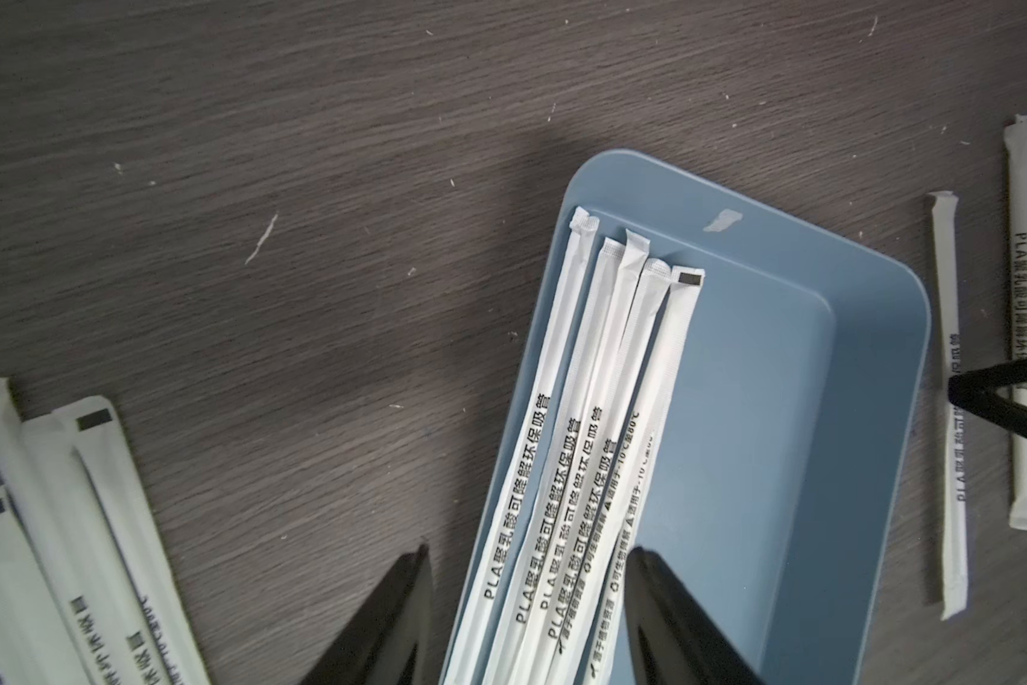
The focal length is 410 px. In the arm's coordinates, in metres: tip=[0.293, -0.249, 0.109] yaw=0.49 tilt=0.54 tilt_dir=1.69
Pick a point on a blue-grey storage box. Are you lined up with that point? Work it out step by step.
Blue-grey storage box: at (777, 469)
Going straight down, the gripper lands at: (475, 476)
Error right in the image: about 0.160 m
Error up in the image: about -0.006 m
Image right, in the arm's axes = (cos(yaw), sin(yaw)) = (cos(0.49), sin(0.49)) = (0.882, 0.471)
Image up, in the arm's axes = (-sin(yaw), cos(yaw)) = (-0.471, 0.882)
Move = error right * image right + error up * image up = 0.160 * (0.882, 0.471) + (-0.006) * (-0.471, 0.882) = (0.144, 0.070) m
Target = tip + move = (0.293, -0.249) + (0.144, 0.070) = (0.437, -0.179) m
Length of the move = sqrt(0.144^2 + 0.070^2) = 0.160 m
Lined up (within 0.02 m)? 0.160 >= 0.02, so no
